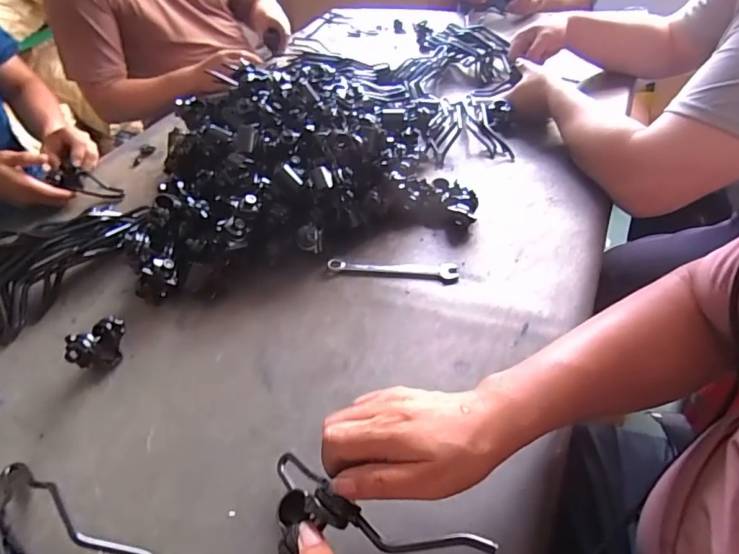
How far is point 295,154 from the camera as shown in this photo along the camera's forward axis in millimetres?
682

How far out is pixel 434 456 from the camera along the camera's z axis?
31.6 centimetres

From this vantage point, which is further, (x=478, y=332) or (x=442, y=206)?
(x=442, y=206)

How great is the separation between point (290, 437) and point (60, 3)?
1.063 meters

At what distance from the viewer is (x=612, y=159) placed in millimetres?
622

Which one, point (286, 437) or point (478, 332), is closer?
point (286, 437)

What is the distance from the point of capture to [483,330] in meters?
0.520

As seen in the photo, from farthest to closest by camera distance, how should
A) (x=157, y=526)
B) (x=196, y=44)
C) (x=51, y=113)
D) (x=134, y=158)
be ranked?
(x=196, y=44) → (x=51, y=113) → (x=134, y=158) → (x=157, y=526)

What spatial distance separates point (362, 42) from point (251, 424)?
3.962ft

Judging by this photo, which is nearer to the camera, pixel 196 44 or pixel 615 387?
pixel 615 387

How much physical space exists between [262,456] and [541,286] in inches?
13.79

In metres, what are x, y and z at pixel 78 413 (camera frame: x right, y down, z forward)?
(-0.299, 0.141, 0.523)

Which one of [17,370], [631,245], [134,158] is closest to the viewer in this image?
[17,370]

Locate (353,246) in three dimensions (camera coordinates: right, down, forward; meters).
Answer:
(-0.020, -0.042, 0.662)

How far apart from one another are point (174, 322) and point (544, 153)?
60.9 cm

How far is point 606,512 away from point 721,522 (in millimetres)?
182

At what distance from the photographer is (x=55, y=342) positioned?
1.983 feet

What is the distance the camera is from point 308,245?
25.19 inches

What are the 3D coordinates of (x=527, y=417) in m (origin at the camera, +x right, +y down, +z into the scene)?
(0.115, 0.101, 0.341)

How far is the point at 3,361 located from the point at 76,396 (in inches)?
5.22

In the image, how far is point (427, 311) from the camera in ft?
1.827

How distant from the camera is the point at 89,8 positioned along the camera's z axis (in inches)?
41.56

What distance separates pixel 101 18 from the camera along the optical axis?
1077 mm
